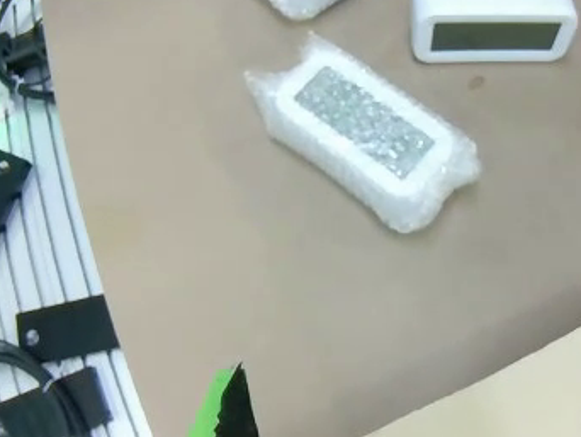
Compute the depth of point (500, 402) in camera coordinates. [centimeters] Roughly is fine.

31

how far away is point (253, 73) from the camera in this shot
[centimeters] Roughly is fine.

53

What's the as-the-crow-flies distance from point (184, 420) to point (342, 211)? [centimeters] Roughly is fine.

20

